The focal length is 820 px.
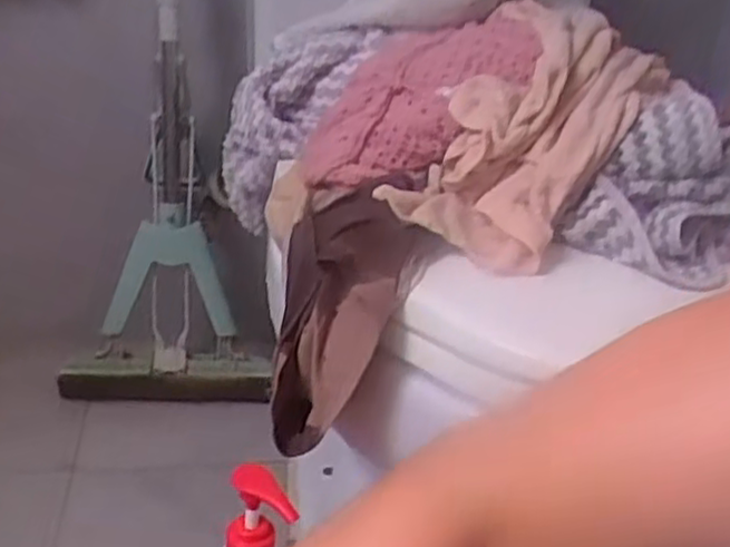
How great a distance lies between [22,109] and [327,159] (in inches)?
28.64

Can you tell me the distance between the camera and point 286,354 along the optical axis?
0.508m

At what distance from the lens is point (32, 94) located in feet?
3.587

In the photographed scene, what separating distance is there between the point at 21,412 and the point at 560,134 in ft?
2.639

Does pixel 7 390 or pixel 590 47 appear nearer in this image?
pixel 590 47

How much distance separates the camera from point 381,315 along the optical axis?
46.3 cm

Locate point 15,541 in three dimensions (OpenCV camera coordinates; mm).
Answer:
(-355, 272, 838)

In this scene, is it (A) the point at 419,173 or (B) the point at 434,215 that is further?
(A) the point at 419,173

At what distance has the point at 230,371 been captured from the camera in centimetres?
109.8

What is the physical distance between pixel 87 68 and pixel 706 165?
0.807 metres

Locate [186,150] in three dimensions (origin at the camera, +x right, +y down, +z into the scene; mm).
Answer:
(-237, -163, 1091)

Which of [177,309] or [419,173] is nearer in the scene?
[419,173]

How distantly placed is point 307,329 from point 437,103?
0.577 ft

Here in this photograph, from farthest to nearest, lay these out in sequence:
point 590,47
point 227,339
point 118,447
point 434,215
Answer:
point 227,339 > point 118,447 > point 590,47 > point 434,215

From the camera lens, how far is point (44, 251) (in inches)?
49.97

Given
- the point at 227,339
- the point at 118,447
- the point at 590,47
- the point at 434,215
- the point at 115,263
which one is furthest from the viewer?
the point at 115,263

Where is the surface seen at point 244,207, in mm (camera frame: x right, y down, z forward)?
(-116, -63, 793)

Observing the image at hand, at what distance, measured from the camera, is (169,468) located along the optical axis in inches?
38.21

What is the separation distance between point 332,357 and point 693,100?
27.4 cm

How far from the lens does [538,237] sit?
0.472 metres

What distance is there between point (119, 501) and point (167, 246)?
1.048 feet

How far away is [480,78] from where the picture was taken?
528mm

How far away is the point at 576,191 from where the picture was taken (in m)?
0.498
